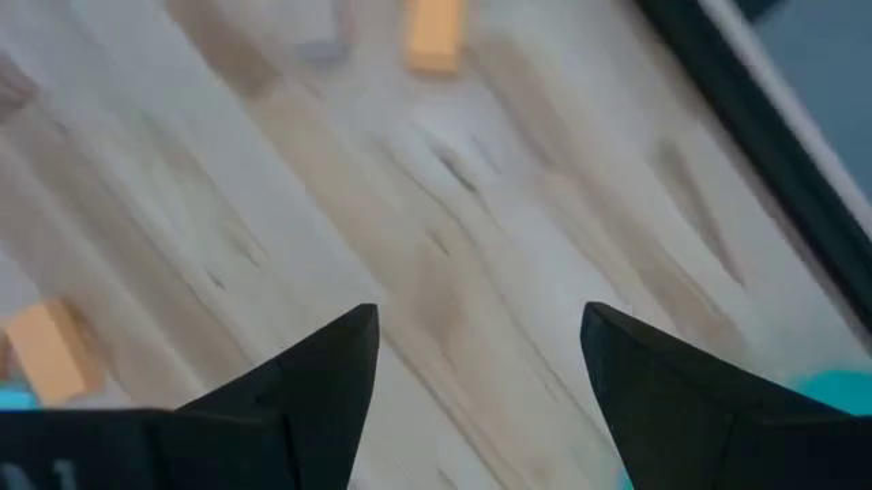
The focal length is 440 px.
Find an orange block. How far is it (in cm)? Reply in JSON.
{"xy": [59, 366], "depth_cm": 26.7}
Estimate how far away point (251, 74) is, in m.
0.27
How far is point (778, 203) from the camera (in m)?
0.27
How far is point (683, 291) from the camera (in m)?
0.28
